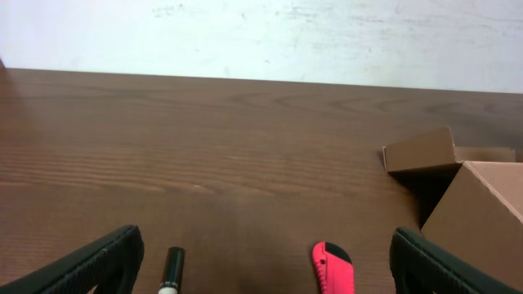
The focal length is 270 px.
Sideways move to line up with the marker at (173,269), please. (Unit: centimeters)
left 7.8 cm
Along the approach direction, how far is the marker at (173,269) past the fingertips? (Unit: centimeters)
8.9 cm
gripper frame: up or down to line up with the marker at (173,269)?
down
